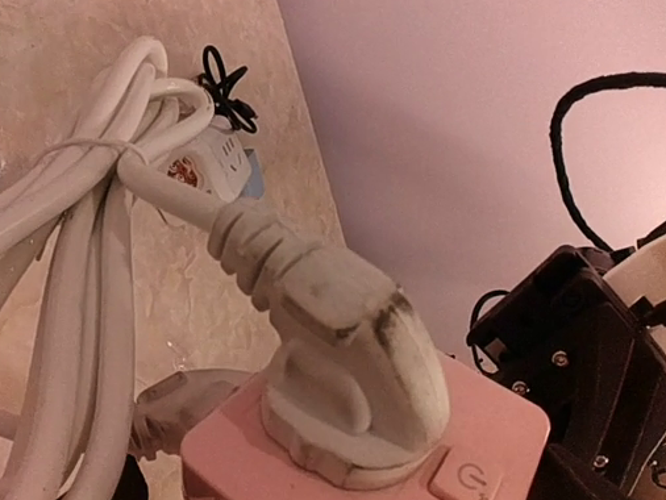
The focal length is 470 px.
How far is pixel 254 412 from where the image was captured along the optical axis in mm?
80

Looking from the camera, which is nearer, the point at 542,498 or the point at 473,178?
the point at 542,498

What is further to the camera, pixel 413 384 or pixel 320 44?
pixel 320 44

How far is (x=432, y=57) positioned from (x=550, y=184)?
270mm

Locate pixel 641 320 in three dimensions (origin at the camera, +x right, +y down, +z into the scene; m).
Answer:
(0.131, 0.030, 0.167)

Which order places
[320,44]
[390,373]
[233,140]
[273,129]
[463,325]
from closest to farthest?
[390,373] < [233,140] < [273,129] < [320,44] < [463,325]

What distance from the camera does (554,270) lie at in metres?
0.175

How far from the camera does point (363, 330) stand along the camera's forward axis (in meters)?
0.067

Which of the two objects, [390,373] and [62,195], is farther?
[62,195]

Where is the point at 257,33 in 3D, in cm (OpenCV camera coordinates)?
(-9.4, -26.9, 53.1)

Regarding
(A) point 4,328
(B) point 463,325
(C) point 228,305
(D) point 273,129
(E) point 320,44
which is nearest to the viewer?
(A) point 4,328

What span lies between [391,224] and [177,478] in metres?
0.557

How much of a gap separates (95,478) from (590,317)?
170mm

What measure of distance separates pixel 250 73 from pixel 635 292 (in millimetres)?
459

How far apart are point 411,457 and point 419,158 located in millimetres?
680

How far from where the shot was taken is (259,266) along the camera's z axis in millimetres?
74

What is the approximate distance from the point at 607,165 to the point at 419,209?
0.317 metres

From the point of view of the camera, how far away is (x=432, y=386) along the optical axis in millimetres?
71

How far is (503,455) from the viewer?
8.2 centimetres

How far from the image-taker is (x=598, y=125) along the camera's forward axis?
0.618 meters

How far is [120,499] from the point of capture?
8.2cm

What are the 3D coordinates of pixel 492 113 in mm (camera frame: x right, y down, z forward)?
(244, -208, 663)

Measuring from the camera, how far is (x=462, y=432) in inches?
3.30
